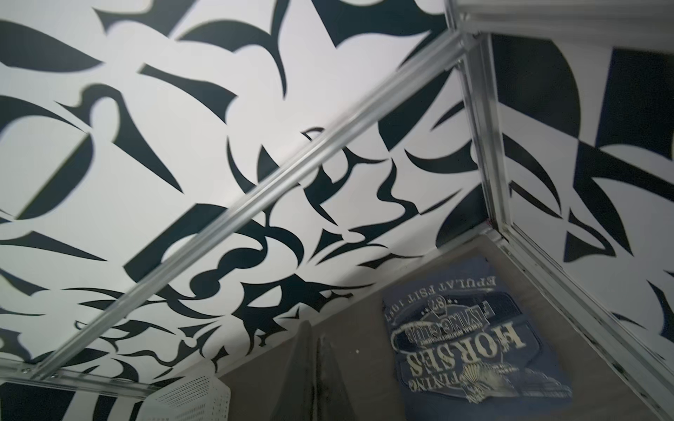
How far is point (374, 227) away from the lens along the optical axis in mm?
528

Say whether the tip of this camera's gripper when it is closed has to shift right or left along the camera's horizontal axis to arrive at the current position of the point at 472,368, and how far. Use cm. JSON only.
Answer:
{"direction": "right", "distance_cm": 4.7}

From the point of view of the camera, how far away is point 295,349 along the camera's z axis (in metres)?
0.077

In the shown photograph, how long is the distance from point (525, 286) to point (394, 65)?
0.461 meters

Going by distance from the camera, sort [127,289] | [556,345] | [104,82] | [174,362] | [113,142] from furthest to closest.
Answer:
[174,362], [127,289], [556,345], [113,142], [104,82]

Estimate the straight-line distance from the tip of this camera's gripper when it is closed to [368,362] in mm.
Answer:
542

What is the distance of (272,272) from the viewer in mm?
568

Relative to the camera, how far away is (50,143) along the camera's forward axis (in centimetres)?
32.0

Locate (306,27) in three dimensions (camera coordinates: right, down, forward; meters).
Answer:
(-0.022, -0.212, 0.290)

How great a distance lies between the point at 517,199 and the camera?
1.550ft

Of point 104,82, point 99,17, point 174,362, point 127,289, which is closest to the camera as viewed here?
point 99,17

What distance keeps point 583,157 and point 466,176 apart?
18.2 cm

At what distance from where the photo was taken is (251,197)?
41.0 cm

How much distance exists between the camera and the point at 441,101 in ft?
1.228

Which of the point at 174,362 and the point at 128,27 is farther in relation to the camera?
the point at 174,362

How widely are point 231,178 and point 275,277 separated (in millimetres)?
278

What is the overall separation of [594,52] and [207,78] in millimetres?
424

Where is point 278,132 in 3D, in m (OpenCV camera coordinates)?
(-0.072, -0.114, 0.362)

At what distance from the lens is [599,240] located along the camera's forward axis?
346mm

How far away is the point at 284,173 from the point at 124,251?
0.345 m

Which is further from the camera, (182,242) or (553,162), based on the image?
(182,242)

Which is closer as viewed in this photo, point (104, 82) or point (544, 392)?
point (104, 82)

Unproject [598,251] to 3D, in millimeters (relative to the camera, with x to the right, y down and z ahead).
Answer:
(417, 57, 359)

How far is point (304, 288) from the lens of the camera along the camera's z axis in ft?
2.044

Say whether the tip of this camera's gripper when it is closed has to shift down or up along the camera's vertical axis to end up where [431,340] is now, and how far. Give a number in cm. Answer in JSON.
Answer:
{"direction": "down", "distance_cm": 19.0}

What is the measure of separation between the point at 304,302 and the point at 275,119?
48.0cm

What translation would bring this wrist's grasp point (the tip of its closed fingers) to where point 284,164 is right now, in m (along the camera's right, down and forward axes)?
(-0.067, -0.123, 0.296)
